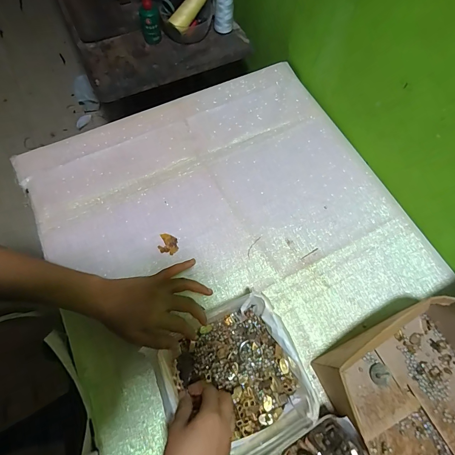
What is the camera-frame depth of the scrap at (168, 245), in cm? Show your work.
Edge pixels: (168, 233), (168, 254)
Physical size parallel to the image plane ≈ 3.6 cm
Size in the image = 254 − 233 = 21 px
Focal length ≈ 300 px
Distance from the camera = focal length × physical size ÷ size in the image = 300 × 3.6 ÷ 21 = 51.4 cm
